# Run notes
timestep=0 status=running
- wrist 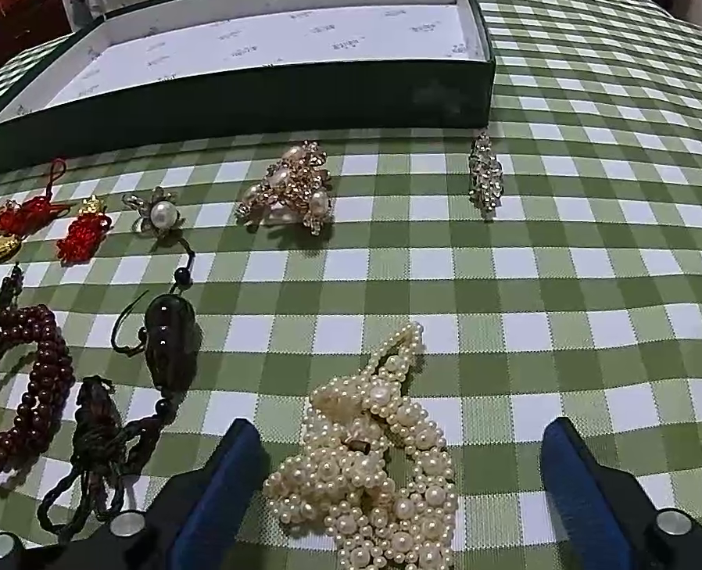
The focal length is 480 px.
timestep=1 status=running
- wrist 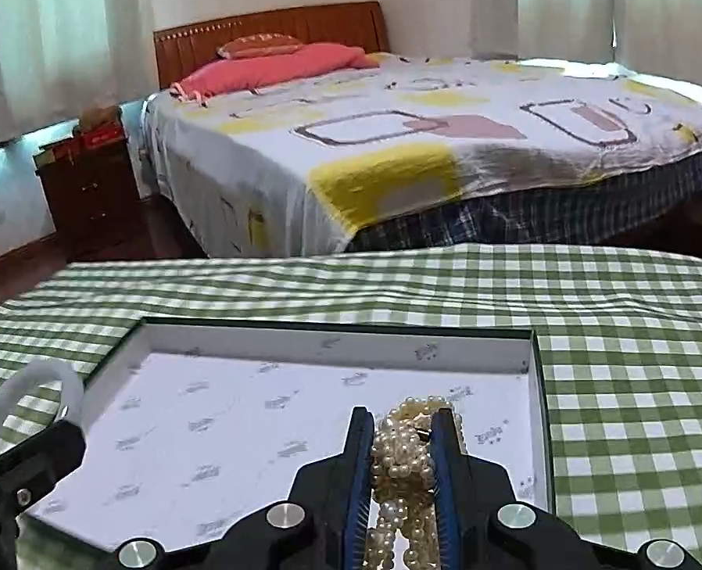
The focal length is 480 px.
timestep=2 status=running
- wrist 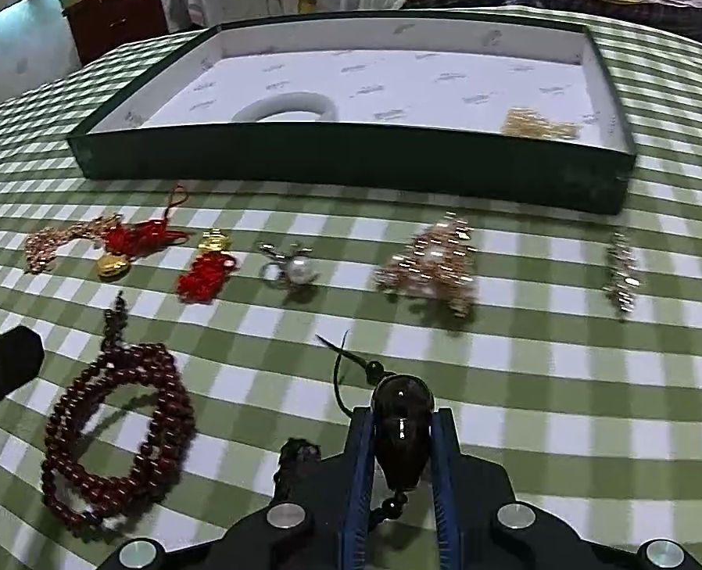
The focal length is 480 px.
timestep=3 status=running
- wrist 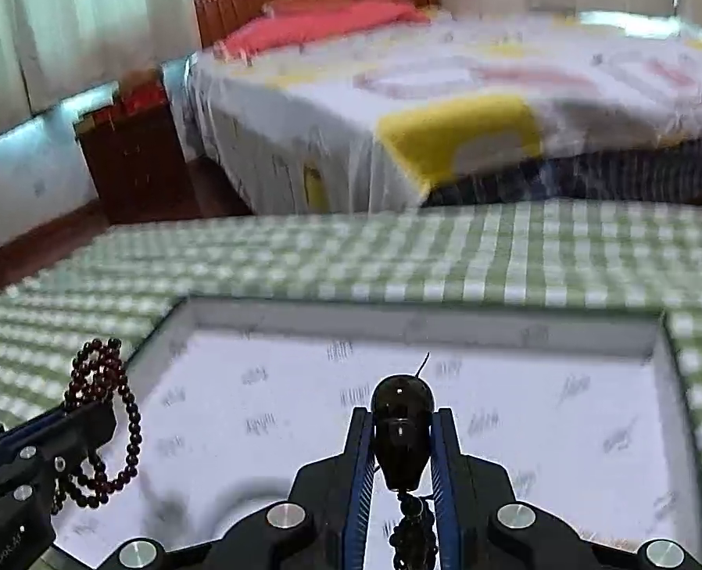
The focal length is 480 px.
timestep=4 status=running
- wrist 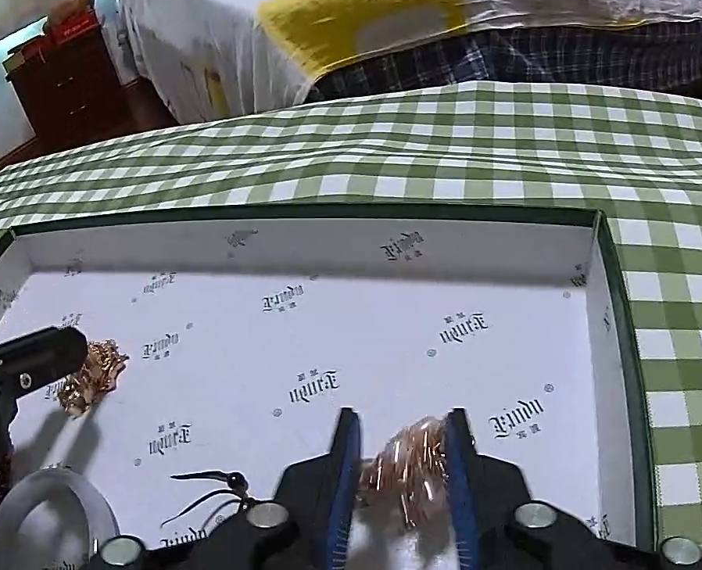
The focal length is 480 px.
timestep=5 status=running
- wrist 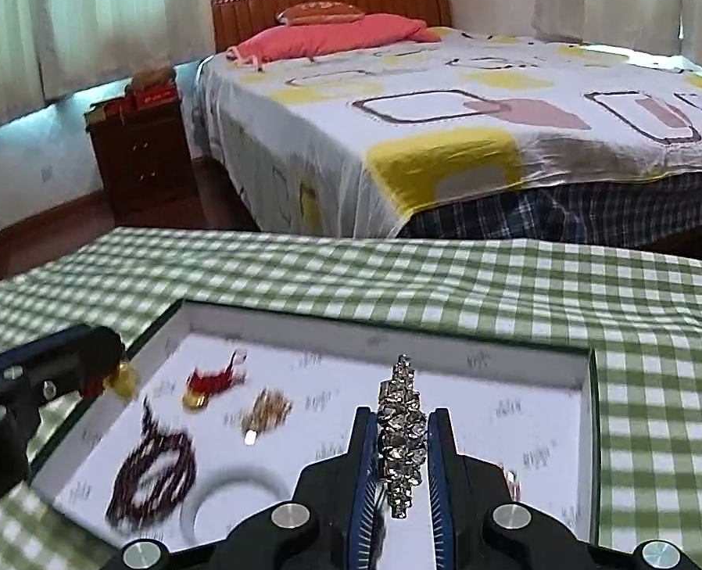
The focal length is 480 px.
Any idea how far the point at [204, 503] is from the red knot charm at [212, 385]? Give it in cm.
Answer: 10.4 centimeters
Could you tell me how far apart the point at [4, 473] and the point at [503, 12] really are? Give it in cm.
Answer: 268.7 centimeters
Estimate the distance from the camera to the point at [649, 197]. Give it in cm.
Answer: 76.0 centimeters
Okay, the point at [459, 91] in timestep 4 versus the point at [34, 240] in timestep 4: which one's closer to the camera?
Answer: the point at [34, 240] in timestep 4
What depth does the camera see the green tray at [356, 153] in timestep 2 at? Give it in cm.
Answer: 22.3 centimeters
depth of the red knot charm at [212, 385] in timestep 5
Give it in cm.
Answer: 35.0 centimeters
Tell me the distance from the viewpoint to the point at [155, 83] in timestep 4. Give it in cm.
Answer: 137.6 centimeters
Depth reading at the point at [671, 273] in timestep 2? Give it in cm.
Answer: 17.6 centimeters
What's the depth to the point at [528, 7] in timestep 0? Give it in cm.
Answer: 34.1 centimeters
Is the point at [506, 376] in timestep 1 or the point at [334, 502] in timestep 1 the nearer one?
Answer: the point at [334, 502] in timestep 1
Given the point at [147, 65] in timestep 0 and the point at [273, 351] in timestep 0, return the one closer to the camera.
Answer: the point at [273, 351] in timestep 0
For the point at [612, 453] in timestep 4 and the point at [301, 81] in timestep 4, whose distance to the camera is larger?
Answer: the point at [301, 81] in timestep 4
